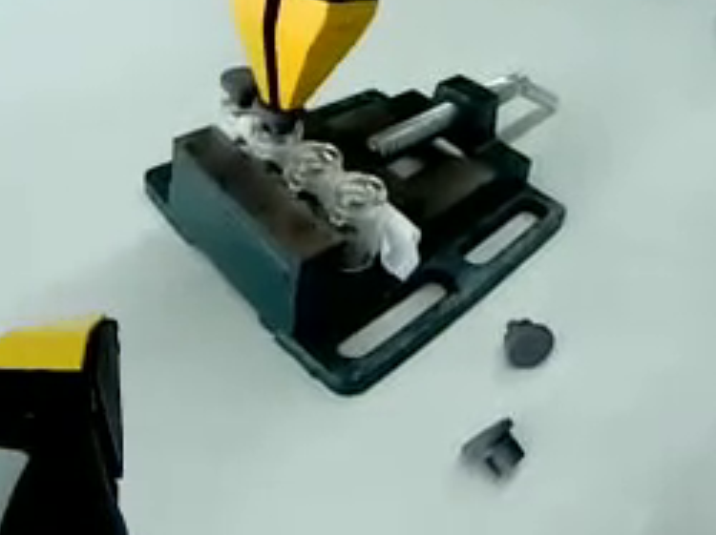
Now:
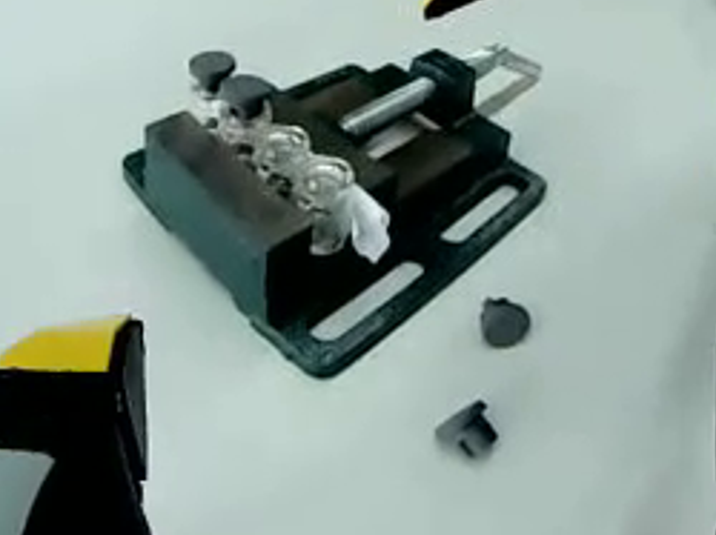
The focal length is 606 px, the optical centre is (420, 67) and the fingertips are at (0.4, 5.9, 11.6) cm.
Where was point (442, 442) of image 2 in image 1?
[469, 458]
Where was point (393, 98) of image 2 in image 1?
[418, 122]
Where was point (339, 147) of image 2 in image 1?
[370, 166]
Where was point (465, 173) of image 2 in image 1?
[488, 197]
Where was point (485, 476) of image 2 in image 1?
[510, 493]
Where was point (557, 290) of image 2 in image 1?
[578, 312]
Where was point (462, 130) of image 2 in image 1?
[484, 155]
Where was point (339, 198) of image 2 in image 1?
[370, 216]
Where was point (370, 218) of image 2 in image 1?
[401, 236]
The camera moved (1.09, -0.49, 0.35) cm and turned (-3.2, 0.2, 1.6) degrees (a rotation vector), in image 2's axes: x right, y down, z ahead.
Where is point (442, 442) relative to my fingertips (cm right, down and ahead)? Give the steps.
Same point in image 1: (469, 458)
Lens distortion: too large to triangulate
Depth by eye ≈ 16.7 cm
Right of the camera ≈ 0.7 cm
Down from the camera ≈ 12.0 cm
Offset = (right, down, depth) - fingertips = (0.7, 12.0, 16.7) - (0.4, 5.9, 11.6) = (0.3, 6.1, 5.1) cm
If I closed now, would that point be between the fingertips? no
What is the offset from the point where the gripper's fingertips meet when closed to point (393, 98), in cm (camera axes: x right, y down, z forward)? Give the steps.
Same point in image 1: (418, 122)
Lens distortion: small
With the camera's turn undone = (418, 122) rotated by (3.2, -0.2, -1.6) degrees = (417, 88)
Disparity in x = 417 - 393 = 24 px
Pixels from centre = 417 - 420 = -3 px
Depth = (focal length × move right - pixels from centre × move ahead) / disparity = (606 × 1.09 - (-3) × 0.35) / 24 = (660.54 - (-1.05)) / 24 = 661.59 / 24 = 27.6 cm
Right of the camera = (x - centre x) × depth / focal length = (393 - 420) × 27.6 / 606 = -1.2 cm
Down from the camera = (y - centre y) × depth / focal length = (98 - 67) × 27.6 / 606 = 1.4 cm
Offset = (right, down, depth) - fingertips = (-1.2, 1.4, 27.6) - (0.4, 5.9, 11.6) = (-1.6, -4.5, 16.0) cm
If I closed now, would that point be between the fingertips? no
